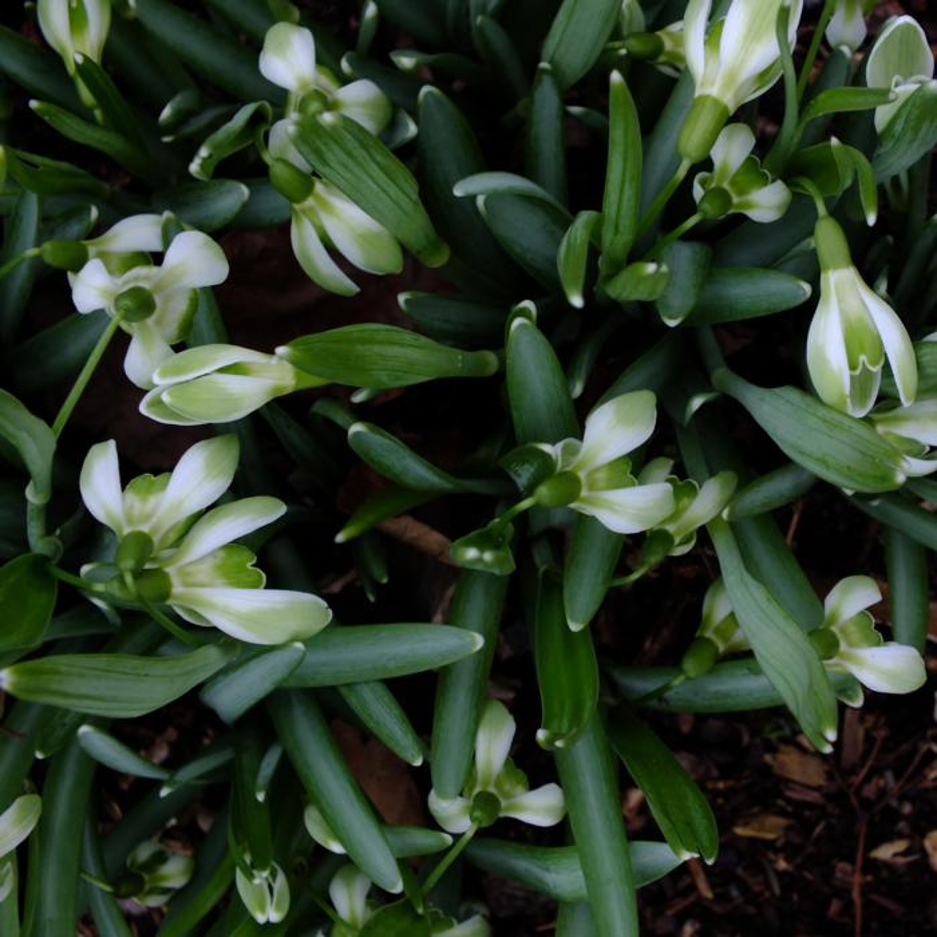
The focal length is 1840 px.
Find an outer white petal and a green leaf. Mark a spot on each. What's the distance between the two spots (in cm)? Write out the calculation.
Outer white petal: at (257, 612), depth: about 25.6 cm
Green leaf: at (778, 645), depth: about 26.3 cm
Difference in the image plane: about 7.4 cm
Depth difference = 26.3 - 25.6 = 0.7 cm
Total distance = sqrt(difference in the image plane^2 + depth difference^2) = sqrt(7.4^2 + 0.7^2) = 7.4 cm
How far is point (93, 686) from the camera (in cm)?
25.4
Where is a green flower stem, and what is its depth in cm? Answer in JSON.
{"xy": [84, 376], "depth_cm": 25.8}
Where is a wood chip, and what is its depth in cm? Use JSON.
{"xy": [762, 827], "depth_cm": 35.7}
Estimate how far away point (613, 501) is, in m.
0.264
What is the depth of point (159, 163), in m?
0.327
